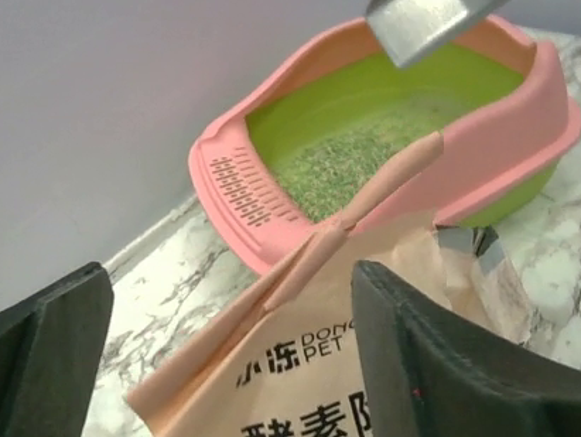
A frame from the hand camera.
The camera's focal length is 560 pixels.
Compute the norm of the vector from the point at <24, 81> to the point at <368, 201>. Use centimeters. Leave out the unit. 40.3
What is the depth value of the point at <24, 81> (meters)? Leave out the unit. 0.503
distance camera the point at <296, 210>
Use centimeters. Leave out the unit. 52.5
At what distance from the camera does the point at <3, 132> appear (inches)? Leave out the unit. 20.0
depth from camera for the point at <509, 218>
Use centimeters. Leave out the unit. 56.7
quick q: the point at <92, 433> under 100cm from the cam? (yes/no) Yes
